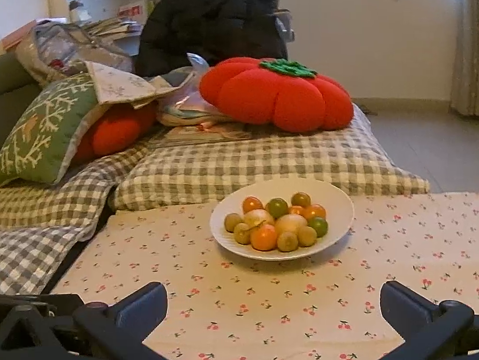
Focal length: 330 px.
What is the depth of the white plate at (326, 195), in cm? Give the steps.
True span ≈ 20.8 cm
Edges: (210, 229), (353, 209)
Span in the image = √((353 - 210)² + (229 - 209)²) = 144 px
Depth = focal length × true span / span in the image = 330 × 20.8 / 144 = 47.7 cm
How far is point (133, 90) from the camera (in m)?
0.725
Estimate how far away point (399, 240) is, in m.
0.472
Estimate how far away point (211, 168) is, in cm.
60.7
